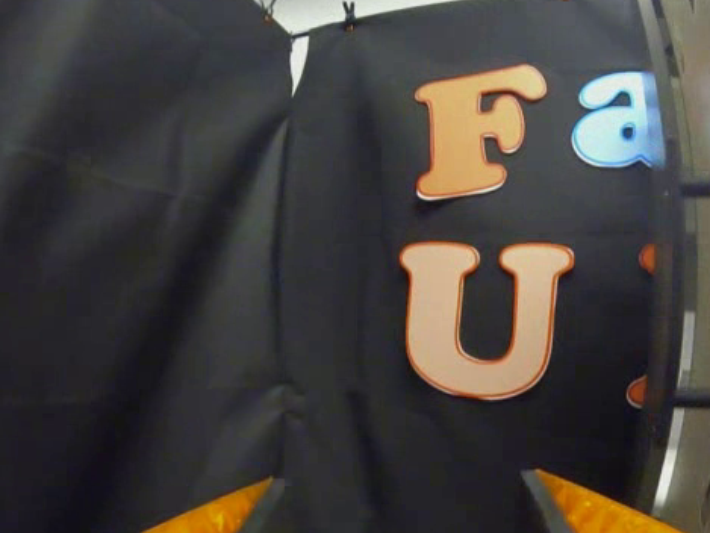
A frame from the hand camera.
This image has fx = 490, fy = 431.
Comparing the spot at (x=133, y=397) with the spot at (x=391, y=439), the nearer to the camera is the spot at (x=133, y=397).
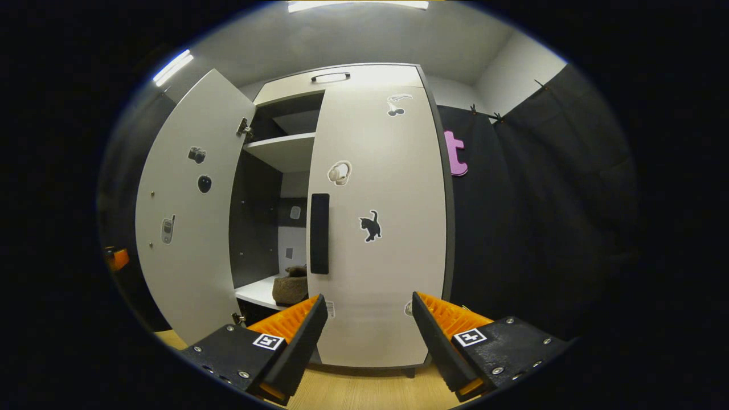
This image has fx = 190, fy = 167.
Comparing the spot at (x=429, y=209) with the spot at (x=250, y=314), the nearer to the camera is the spot at (x=429, y=209).
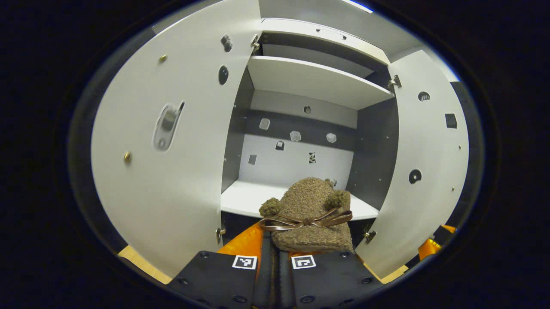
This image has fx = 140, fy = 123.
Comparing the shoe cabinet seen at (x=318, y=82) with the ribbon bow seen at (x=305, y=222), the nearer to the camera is the ribbon bow.
